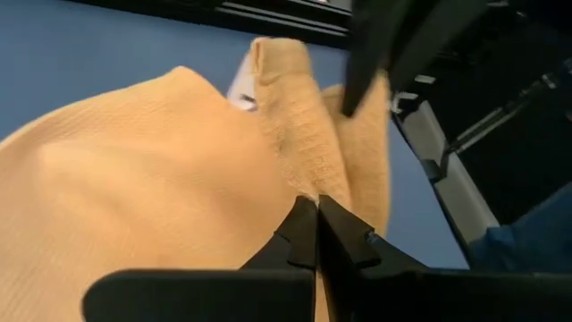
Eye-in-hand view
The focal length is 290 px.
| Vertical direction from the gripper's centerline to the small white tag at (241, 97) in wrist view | Up |
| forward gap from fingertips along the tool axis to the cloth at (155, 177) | 3.4 inches |
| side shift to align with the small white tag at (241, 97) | 2.1 inches left |
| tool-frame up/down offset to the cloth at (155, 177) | 0.8 inches down |
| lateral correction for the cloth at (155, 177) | 4.0 inches left |
